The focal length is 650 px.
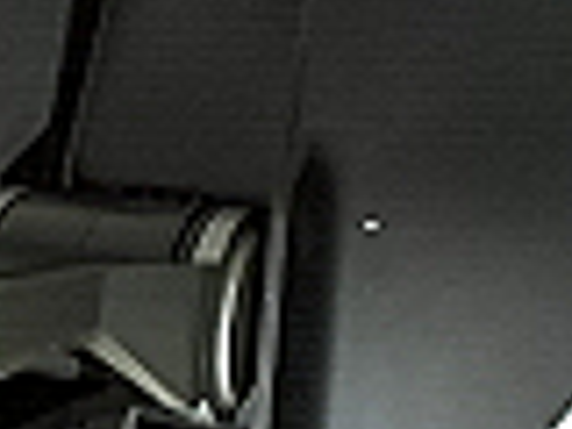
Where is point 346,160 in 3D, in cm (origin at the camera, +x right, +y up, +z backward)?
(3.8, 3.4, -40.8)

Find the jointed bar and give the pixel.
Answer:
(89, 239)

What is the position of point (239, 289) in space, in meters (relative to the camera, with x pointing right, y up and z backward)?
(-0.025, -0.040, -0.352)

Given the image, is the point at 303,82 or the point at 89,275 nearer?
the point at 89,275

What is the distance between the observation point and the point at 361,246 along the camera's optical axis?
1.321ft

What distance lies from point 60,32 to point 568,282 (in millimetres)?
390

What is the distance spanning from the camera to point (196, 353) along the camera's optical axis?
337 millimetres

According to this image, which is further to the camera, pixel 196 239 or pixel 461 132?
pixel 461 132

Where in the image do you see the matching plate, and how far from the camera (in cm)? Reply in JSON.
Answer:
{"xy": [482, 196], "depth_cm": 39.7}

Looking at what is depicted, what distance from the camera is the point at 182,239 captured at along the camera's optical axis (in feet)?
1.138

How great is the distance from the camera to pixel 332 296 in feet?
1.317

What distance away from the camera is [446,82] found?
0.405m

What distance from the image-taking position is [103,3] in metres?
0.509

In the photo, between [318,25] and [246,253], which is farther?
[318,25]

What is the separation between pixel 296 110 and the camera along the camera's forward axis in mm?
418

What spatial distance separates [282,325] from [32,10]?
0.314 m

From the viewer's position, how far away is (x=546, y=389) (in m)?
0.384

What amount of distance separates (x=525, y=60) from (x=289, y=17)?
0.541ft

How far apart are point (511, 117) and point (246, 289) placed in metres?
0.191
